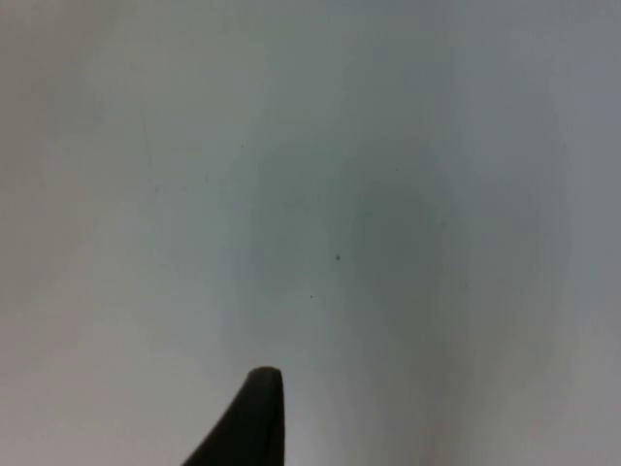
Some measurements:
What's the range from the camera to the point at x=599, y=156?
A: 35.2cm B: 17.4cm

A: 35.2cm

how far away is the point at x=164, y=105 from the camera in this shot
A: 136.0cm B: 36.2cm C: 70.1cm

B: 36.2cm

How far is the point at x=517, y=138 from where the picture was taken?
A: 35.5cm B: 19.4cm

A: 35.5cm

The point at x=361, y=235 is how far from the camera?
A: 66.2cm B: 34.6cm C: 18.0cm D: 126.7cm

B: 34.6cm

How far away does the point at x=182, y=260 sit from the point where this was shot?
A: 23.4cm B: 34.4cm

B: 34.4cm

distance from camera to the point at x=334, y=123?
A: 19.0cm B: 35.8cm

B: 35.8cm

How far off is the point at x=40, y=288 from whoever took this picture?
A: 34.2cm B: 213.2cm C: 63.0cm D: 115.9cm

A: 34.2cm

